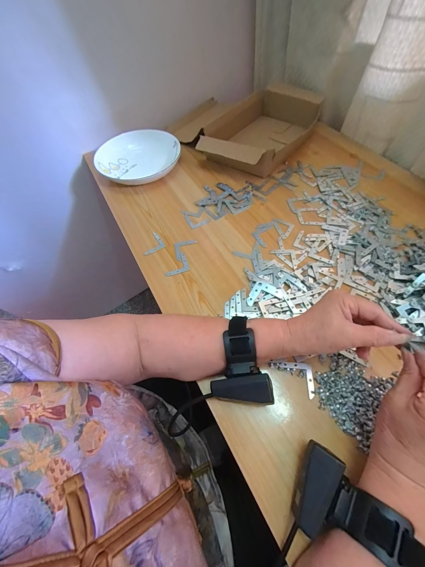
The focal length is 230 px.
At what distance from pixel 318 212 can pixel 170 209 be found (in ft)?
0.994

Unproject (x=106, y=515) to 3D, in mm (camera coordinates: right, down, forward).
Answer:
(-68, 148, 145)

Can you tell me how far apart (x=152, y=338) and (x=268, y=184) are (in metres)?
0.430

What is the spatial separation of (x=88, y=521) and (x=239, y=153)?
22.29 inches

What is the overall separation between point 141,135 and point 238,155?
29.4cm

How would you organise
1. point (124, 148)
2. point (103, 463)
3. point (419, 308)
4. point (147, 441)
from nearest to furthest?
point (103, 463) → point (147, 441) → point (419, 308) → point (124, 148)

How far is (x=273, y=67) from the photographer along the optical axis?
30.56 inches

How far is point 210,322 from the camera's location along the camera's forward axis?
282 mm

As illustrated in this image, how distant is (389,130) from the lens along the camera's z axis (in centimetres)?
53.3

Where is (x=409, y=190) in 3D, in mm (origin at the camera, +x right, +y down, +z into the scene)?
(419, -198, 483)

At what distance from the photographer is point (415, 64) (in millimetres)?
436

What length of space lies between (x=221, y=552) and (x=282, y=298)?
1.285ft

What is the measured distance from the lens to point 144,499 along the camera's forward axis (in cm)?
16.8

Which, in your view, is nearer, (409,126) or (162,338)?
(162,338)

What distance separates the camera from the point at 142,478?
0.178 meters

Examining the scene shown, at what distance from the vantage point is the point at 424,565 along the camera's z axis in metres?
0.180

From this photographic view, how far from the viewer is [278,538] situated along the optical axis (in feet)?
0.736

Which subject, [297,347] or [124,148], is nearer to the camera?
[297,347]

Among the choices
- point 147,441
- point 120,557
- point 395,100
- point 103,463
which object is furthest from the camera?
point 395,100

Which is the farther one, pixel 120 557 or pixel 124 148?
pixel 124 148

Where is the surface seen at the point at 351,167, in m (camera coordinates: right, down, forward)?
(0.330, -0.276, 0.540)

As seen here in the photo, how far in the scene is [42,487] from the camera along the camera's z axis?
0.130 metres

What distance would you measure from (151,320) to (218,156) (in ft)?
1.321
